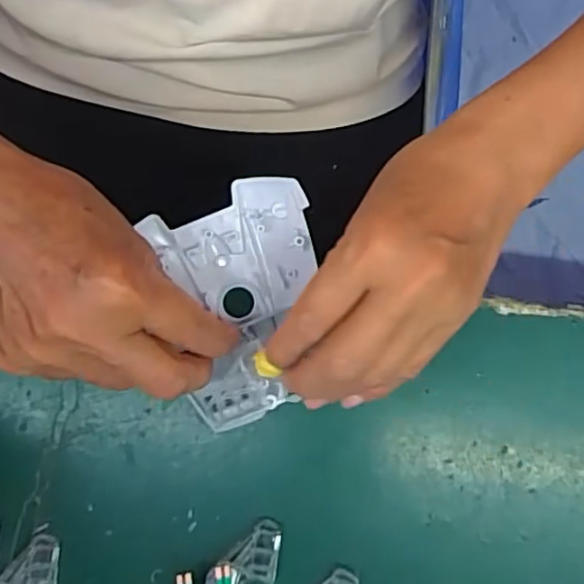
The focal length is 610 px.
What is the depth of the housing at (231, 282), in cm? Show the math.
Opposite edges: (231, 190), (297, 401)
Actual size ≈ 11.0 cm
Apparent size = √((297 - 231)² + (401 - 190)²) = 221 px
Distance = focal length × actual size / apparent size = 610 × 11.0 / 221 = 30.4 cm
